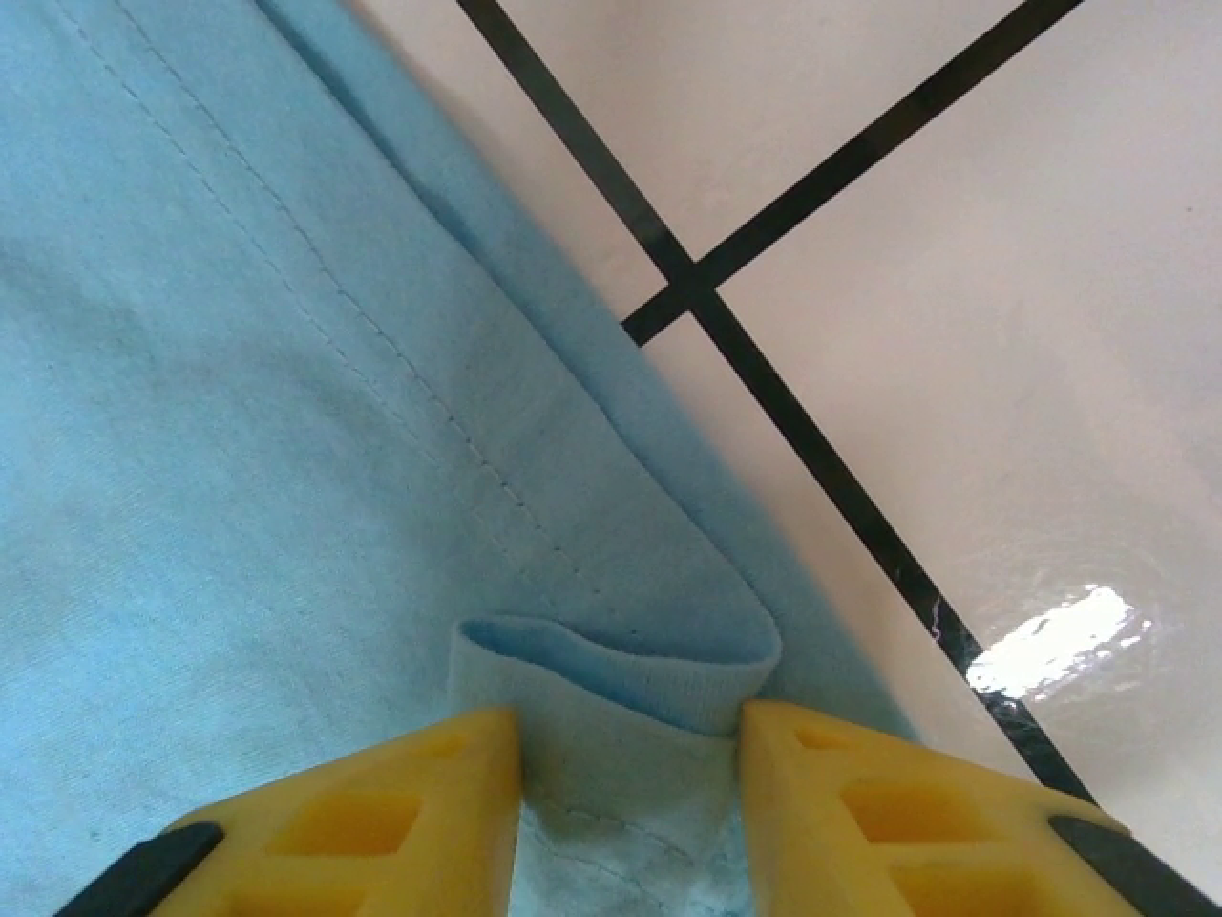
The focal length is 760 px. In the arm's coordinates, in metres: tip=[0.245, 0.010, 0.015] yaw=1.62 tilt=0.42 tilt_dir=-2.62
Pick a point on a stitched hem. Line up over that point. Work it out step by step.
Stitched hem: pixel (631, 660)
Where the gripper would land: (627, 745)
Gap right in the image ~ 0.002 m
Gap up in the image ~ 0.011 m
Image right, in the arm's axes = (cos(yaw), sin(yaw)) = (cos(1.62), sin(1.62)) = (-0.049, 0.999)
Image up, in the arm's axes = (-sin(yaw), cos(yaw)) = (-0.999, -0.049)
Move = gap right * image right + gap up * image up = 0.002 * (-0.049, 0.999) + 0.011 * (-0.999, -0.049) = (-0.011, 0.001) m
Goal = tip + move = (0.245, 0.010) + (-0.011, 0.001) = (0.234, 0.011) m
Distance to move = sqrt((-0.011)**2 + 0.001**2) = 0.011 m
Lined up before moving (within 0.02 m)? 0.011 < 0.02, so yes
